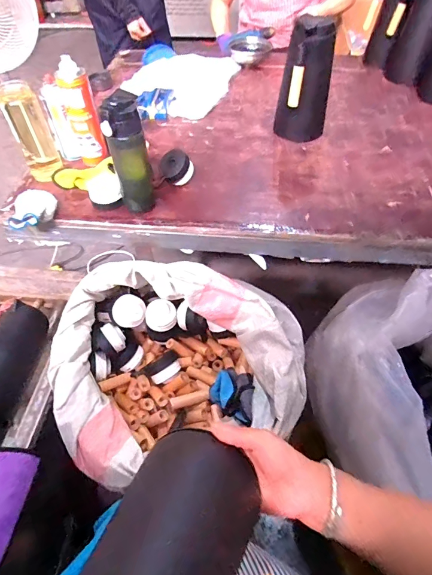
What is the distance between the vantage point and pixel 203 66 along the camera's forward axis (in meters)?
1.21

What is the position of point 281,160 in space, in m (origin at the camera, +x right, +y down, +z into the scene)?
(0.160, -0.311, 0.888)

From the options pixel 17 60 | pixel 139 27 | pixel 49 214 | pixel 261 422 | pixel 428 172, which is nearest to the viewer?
pixel 261 422

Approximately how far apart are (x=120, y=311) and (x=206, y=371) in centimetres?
22.9

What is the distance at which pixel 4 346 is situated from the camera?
2.540 feet

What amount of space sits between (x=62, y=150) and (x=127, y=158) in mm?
317

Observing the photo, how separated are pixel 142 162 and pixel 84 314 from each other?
0.32 m

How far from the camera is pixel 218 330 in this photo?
80.4 cm

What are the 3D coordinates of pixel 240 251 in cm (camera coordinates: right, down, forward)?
(5.3, -7.8, 79.8)

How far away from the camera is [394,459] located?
0.66m

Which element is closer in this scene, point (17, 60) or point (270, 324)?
point (270, 324)

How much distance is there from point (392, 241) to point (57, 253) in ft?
4.46

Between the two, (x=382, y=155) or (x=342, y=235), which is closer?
(x=342, y=235)

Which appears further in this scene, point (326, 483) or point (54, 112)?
point (54, 112)

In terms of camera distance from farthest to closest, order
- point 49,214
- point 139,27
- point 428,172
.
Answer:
point 139,27 > point 428,172 > point 49,214

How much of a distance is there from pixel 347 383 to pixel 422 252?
29.9 centimetres

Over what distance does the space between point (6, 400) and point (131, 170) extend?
1.727ft

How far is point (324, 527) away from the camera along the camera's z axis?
365mm

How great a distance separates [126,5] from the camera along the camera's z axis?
1435 mm

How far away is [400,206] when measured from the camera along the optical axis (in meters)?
0.77

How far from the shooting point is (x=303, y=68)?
0.81m

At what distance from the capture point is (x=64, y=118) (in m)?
0.83

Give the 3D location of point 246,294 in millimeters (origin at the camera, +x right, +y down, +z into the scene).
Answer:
(59, 13, 691)
